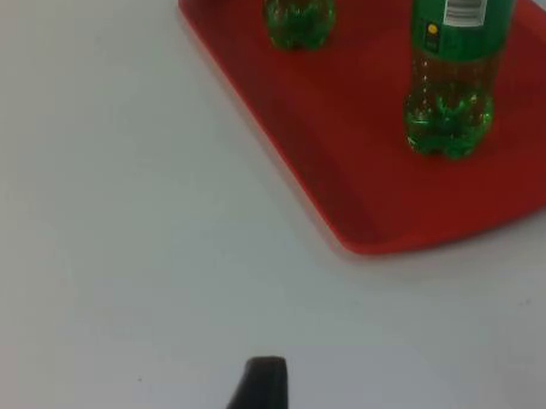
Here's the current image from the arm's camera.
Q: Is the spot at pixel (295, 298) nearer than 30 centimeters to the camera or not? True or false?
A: False
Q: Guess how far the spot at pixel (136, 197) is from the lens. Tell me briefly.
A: Around 53.9 centimeters.
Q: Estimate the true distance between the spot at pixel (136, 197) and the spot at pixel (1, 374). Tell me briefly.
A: Around 15.3 centimeters, point to point.
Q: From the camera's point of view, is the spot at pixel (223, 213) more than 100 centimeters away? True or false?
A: False
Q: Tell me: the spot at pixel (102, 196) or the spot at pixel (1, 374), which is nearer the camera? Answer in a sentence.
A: The nearer one is the spot at pixel (1, 374).
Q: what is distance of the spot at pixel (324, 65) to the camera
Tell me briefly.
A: Approximately 61.1 centimeters.
